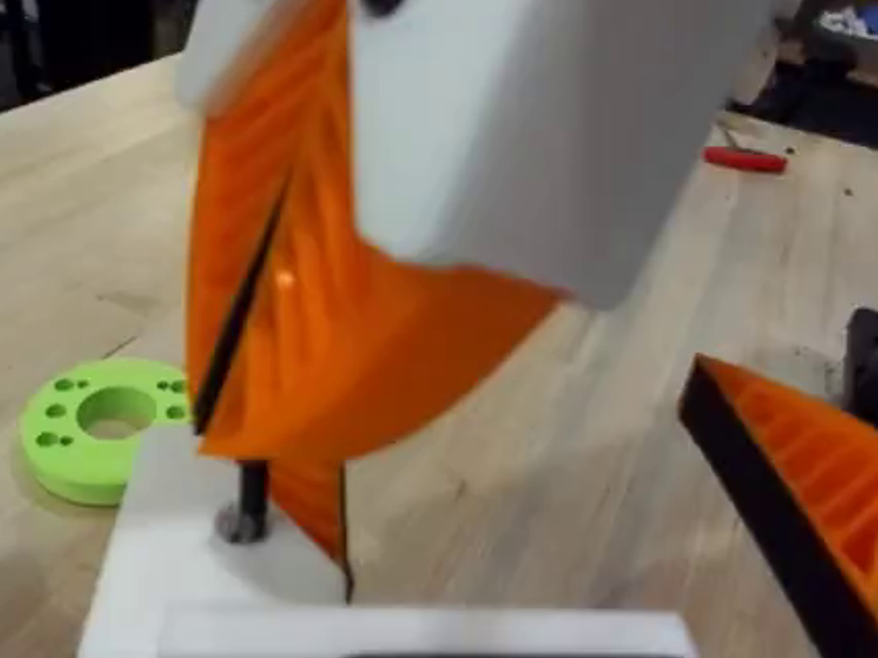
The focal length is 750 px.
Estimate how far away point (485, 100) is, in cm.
8.1
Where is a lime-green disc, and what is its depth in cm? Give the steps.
Position in the image: (114, 397)
Edges: (43, 487), (153, 361)
Size in pixels = √((153 − 43)² + (487 − 361)²) = 167 px
Real size ≈ 8.7 cm
Depth = focal length × real size ÷ size in pixels = 750 × 8.7 ÷ 167 = 39.1 cm
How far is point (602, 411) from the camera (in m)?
0.437
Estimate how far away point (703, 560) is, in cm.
35.8
